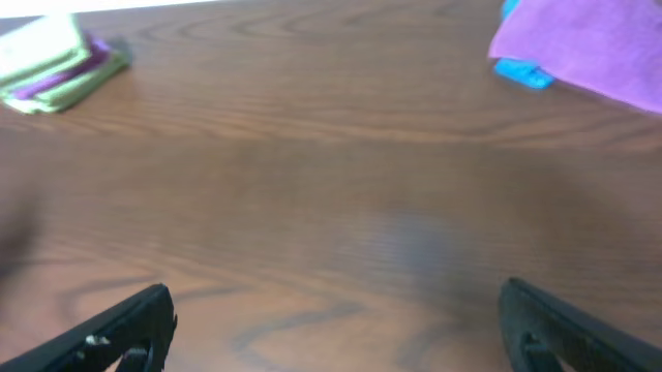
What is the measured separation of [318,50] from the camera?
0.49 meters

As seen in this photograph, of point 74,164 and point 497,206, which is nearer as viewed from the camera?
point 497,206

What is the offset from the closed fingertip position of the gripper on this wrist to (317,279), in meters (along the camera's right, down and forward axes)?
(-0.009, 0.050, 0.205)

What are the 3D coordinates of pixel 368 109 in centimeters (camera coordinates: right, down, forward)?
(4.9, -9.1, 40.5)

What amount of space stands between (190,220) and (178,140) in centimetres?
13.2

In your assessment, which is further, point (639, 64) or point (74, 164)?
point (74, 164)

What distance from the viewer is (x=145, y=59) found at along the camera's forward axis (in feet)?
1.86

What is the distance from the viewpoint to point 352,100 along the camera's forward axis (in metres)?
0.42

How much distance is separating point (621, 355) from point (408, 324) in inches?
8.91

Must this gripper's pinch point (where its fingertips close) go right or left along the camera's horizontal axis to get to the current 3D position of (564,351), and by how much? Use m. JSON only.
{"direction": "right", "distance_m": 0.050}

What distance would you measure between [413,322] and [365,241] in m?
0.08

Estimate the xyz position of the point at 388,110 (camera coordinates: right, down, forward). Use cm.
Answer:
(7.2, -8.9, 40.0)

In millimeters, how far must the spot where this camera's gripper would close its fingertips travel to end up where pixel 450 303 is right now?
209

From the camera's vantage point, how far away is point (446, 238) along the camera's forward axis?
0.984 ft

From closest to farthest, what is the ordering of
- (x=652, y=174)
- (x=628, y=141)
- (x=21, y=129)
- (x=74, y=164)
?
1. (x=652, y=174)
2. (x=628, y=141)
3. (x=74, y=164)
4. (x=21, y=129)

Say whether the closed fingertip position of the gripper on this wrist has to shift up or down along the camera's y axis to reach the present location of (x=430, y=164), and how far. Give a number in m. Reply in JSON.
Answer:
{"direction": "up", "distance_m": 0.055}

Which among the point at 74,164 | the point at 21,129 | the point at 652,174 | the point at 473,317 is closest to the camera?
the point at 473,317

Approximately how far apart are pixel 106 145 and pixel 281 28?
0.32m

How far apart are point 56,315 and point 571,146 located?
534 millimetres

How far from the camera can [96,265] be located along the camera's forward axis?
35.0 cm

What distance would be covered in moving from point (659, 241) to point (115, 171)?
0.56 m

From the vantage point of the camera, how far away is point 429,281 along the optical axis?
281 millimetres

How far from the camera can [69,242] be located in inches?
14.72

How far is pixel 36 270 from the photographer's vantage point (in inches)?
14.17

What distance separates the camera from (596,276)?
0.855ft

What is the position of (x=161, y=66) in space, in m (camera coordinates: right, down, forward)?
(-0.270, -0.192, 0.542)
